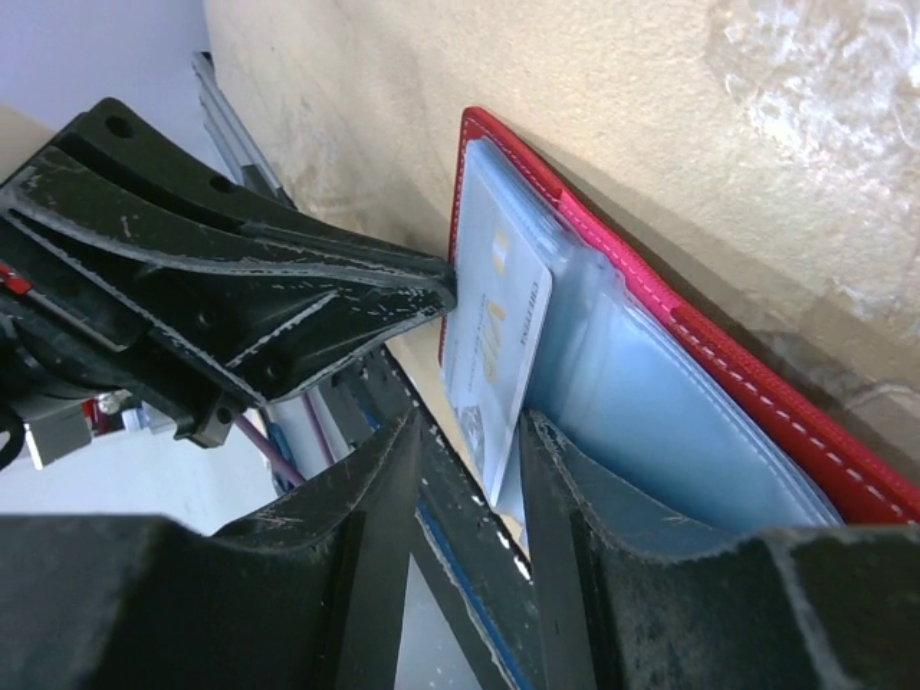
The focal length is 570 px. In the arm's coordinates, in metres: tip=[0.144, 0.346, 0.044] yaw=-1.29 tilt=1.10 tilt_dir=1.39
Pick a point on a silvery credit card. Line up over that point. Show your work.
Silvery credit card: at (503, 279)
Where the gripper would land: (499, 411)
Offset right in the image ~ -0.002 m
Offset up in the image ~ 0.037 m
Image right, in the arm's axes = (cos(yaw), sin(yaw)) = (cos(-1.29), sin(-1.29)) = (0.277, -0.961)
Image up, in the arm's axes = (-sin(yaw), cos(yaw)) = (0.961, 0.277)
Move = offset right * image right + offset up * image up = -0.002 * (0.277, -0.961) + 0.037 * (0.961, 0.277) = (0.035, 0.012) m
New position = tip + move = (0.144, 0.346) + (0.035, 0.012) = (0.179, 0.358) m
Distance to move = sqrt(0.035**2 + 0.012**2) = 0.037 m
Lined up to begin with (within 0.02 m)? 0.037 >= 0.02, so no
